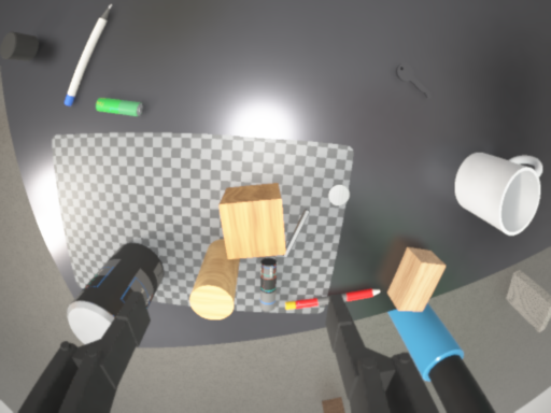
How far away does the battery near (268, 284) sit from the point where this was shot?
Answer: 300 mm, roughly.
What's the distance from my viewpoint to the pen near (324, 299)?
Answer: The pen near (324, 299) sits about 323 mm away.
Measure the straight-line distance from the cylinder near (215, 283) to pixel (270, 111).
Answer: My estimate is 165 mm.
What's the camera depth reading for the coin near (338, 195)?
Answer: It's about 285 mm away.
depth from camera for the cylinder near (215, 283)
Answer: 222 mm or so.
